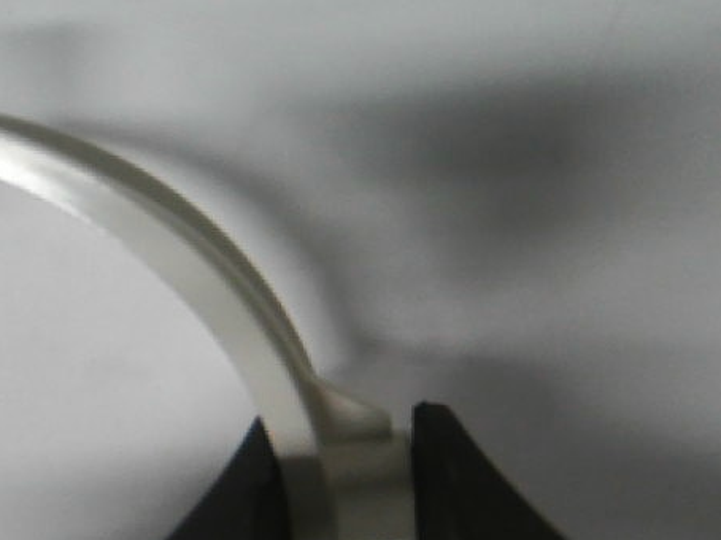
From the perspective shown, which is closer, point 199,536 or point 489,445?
point 199,536

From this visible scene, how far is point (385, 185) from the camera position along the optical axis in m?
0.143

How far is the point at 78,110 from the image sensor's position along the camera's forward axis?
14.1 cm

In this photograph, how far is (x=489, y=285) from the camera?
14.5 cm

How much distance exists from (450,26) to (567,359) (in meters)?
0.065

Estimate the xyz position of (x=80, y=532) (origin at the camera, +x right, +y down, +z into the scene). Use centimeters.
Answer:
(-5.4, 5.0, 15.0)

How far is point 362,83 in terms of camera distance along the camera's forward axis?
141 millimetres

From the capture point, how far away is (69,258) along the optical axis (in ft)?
0.473

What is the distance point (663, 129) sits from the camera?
14.2 cm

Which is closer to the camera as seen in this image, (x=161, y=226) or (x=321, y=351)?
(x=161, y=226)

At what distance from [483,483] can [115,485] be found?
0.087 meters

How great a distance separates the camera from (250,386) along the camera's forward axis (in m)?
0.100

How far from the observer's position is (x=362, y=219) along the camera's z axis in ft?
0.471

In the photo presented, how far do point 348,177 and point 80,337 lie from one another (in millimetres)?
58

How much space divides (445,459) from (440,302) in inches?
2.12

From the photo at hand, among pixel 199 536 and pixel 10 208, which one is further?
pixel 10 208

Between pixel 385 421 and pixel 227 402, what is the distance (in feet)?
0.167

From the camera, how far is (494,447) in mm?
148

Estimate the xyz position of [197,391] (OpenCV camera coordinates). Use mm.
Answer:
(-31, 23, 147)

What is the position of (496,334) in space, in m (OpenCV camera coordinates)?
(0.025, 0.012, 0.146)

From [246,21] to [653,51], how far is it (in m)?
0.073
